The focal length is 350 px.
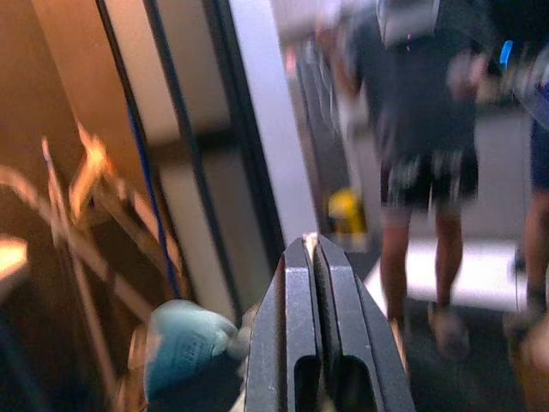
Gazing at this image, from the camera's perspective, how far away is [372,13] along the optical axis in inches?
40.36

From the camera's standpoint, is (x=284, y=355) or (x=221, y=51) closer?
(x=284, y=355)

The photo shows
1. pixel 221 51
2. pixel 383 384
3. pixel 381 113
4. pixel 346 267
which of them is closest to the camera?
pixel 383 384

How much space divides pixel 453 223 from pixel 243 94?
30.72 inches

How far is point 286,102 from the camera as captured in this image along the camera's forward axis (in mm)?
947

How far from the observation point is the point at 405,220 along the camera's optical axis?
43.69 inches

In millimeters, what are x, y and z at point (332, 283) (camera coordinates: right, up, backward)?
(14, -20, -84)

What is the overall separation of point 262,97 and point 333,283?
854mm

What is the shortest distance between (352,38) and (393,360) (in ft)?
3.80

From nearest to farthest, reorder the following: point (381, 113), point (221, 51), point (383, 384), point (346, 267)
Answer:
point (383, 384)
point (346, 267)
point (221, 51)
point (381, 113)

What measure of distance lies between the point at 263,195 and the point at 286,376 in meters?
0.85

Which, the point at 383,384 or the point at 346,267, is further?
the point at 346,267

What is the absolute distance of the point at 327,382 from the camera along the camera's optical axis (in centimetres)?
7.2

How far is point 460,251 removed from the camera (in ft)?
3.85

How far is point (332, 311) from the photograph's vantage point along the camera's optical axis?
0.256 ft

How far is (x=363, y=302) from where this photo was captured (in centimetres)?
8.1

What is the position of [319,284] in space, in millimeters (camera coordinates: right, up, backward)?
(11, -21, -86)

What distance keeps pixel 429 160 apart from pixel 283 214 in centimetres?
46.8

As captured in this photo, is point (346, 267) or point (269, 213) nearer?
point (346, 267)

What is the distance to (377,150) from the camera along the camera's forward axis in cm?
112.5

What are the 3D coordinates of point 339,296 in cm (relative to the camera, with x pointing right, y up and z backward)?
(1.5, -2.2, -8.0)

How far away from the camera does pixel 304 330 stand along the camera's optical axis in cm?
7.3

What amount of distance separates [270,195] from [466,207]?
1.984 feet
